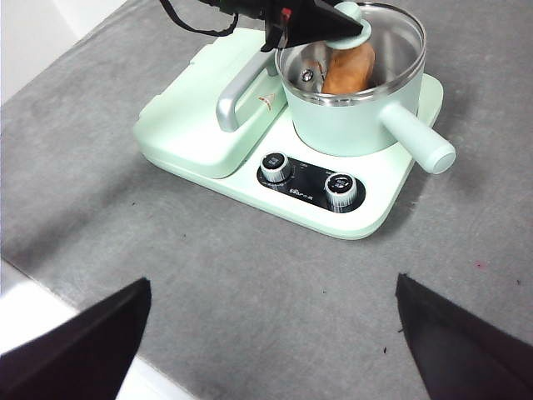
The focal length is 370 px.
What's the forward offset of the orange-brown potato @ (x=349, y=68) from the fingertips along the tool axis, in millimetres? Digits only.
318
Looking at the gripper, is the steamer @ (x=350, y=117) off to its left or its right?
right
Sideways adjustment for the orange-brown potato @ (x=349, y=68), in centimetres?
right by 8.1
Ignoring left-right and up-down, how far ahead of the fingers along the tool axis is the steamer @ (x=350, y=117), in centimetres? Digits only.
28.4
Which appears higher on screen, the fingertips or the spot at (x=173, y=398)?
the fingertips
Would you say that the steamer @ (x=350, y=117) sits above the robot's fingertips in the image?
yes
